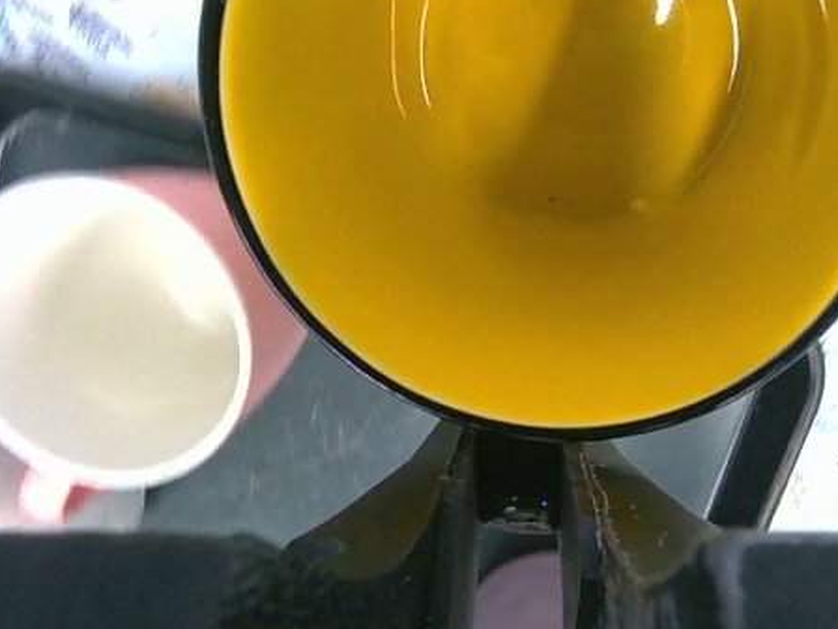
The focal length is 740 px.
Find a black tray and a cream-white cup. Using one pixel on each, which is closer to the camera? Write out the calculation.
Black tray: pixel (328, 431), depth ≈ 30.4 cm
Cream-white cup: pixel (92, 319), depth ≈ 22.2 cm
Depths: 22.2 < 30.4
Answer: cream-white cup
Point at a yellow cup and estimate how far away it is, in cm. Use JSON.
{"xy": [565, 135], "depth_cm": 16.6}
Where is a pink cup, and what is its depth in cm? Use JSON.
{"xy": [187, 191], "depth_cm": 20.0}
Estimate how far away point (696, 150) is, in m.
0.16
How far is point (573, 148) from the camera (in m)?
0.17
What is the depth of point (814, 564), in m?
0.03
